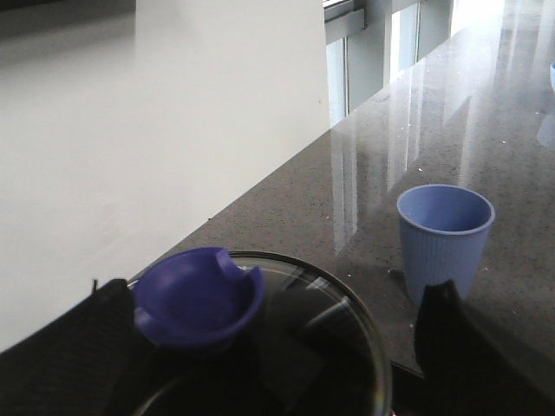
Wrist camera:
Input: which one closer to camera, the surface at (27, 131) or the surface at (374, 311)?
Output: The surface at (27, 131)
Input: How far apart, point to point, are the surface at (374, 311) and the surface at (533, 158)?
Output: 0.418 meters
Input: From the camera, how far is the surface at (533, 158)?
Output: 0.663 meters
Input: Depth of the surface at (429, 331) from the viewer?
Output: 0.106 meters
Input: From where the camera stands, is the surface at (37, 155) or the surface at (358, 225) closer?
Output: The surface at (37, 155)
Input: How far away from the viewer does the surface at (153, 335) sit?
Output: 0.185 meters
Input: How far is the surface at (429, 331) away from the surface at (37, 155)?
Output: 0.371 meters
